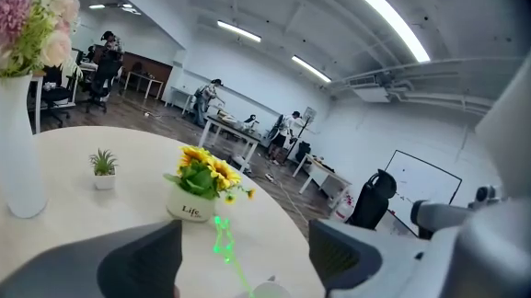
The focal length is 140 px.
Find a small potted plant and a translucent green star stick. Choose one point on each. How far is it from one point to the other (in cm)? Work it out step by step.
Small potted plant: pixel (204, 177), depth ≈ 29.1 cm
Translucent green star stick: pixel (226, 252), depth ≈ 27.5 cm
Difference across the image ≈ 18.2 cm
Depth difference = 29.1 − 27.5 = 1.6 cm
Straight-line distance = √(difference across the image² + depth difference²) = √(18.2² + 1.6²) = 18.3 cm
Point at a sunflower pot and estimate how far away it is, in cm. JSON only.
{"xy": [183, 205], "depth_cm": 29.0}
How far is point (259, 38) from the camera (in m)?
2.780
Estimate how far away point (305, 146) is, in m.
4.668
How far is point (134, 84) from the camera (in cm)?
391.6
